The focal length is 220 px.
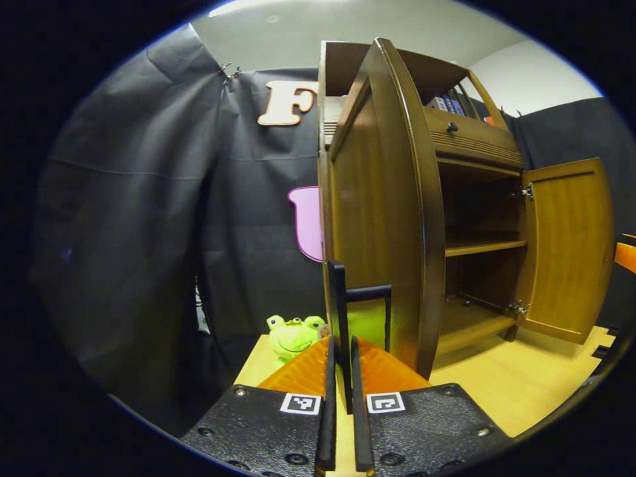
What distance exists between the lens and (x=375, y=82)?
12.0 cm

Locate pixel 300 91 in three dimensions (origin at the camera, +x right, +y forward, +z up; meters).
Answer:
(-0.102, 0.715, 0.727)

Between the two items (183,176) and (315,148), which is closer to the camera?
(183,176)

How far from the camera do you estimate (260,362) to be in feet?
1.673

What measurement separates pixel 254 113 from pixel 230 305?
817 mm

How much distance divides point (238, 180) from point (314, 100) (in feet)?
1.652

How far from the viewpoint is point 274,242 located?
2.362 ft

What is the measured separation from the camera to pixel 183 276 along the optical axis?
1.492 ft

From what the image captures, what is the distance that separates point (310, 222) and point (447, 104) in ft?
2.455

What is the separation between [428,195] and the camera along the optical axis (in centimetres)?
10.3

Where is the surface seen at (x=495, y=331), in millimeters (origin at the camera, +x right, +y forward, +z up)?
(485, 379, -300)

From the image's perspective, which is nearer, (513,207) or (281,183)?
(513,207)

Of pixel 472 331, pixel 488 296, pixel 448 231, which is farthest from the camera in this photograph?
pixel 448 231

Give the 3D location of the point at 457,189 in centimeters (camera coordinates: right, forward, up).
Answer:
(49.6, 62.4, 20.5)

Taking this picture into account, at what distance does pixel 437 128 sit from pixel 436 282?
1.377 feet

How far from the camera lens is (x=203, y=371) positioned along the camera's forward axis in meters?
0.478

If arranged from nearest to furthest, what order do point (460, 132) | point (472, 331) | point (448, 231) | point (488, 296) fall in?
point (460, 132) < point (472, 331) < point (488, 296) < point (448, 231)

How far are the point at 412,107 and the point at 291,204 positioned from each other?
25.34 inches

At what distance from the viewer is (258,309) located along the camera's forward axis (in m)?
0.717

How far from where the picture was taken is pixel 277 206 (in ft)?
2.357

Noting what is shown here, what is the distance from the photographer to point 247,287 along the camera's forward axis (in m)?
0.707

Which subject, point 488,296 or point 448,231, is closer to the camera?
point 488,296

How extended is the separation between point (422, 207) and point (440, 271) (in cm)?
4.3
